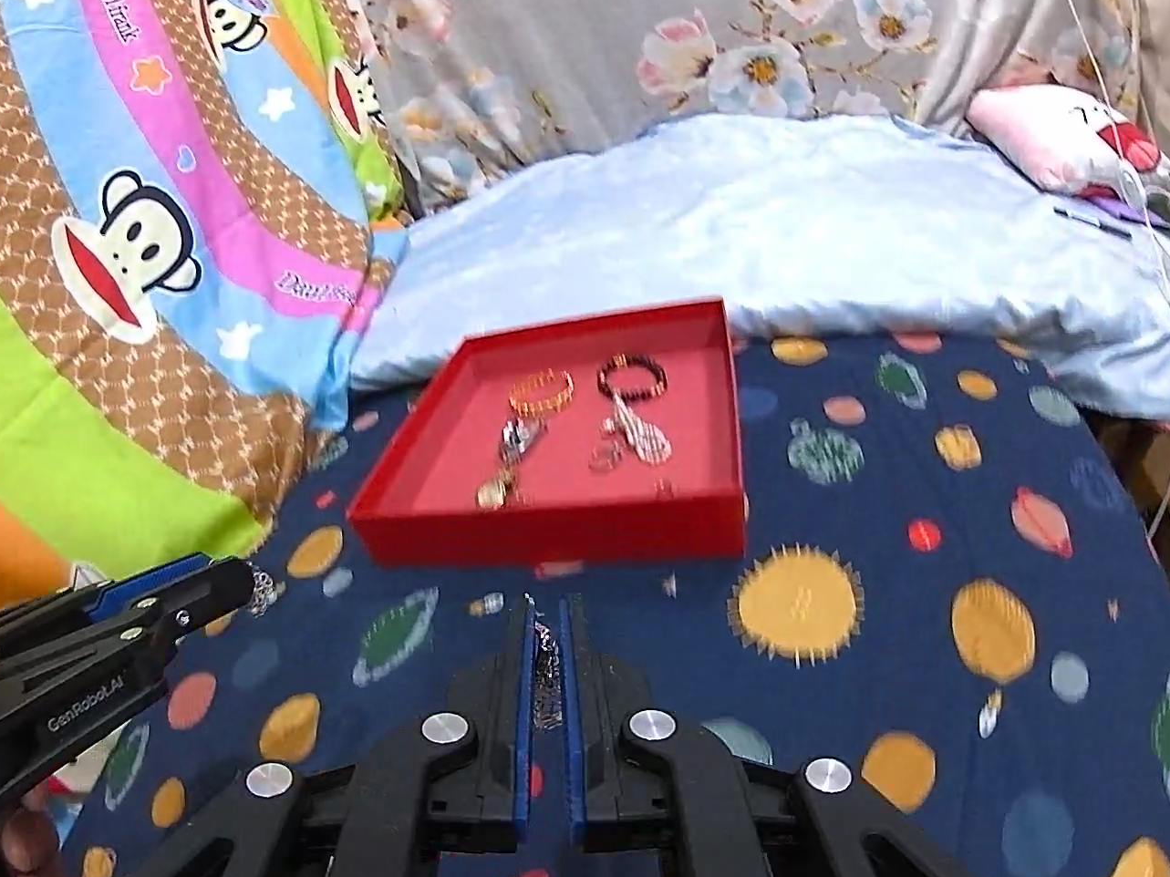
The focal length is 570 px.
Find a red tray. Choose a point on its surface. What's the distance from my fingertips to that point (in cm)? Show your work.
Where the fingertips would meet: at (552, 634), depth ≈ 12.9 cm
Red tray: at (698, 410), depth ≈ 40.8 cm
Forward = object depth - fingertip depth = 40.8 - 12.9 = 27.9 cm
Right of the fingertips ≈ 11.1 cm
Down from the fingertips ≈ -8.7 cm
Total distance = √(forward² + right² + down²) = √(27.9² + 11.1² + (-8.7)²) = 31.3 cm
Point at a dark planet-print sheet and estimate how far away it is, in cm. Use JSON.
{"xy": [947, 607], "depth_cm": 22.7}
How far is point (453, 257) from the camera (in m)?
0.785
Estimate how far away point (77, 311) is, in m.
0.403
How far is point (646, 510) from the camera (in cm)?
28.4
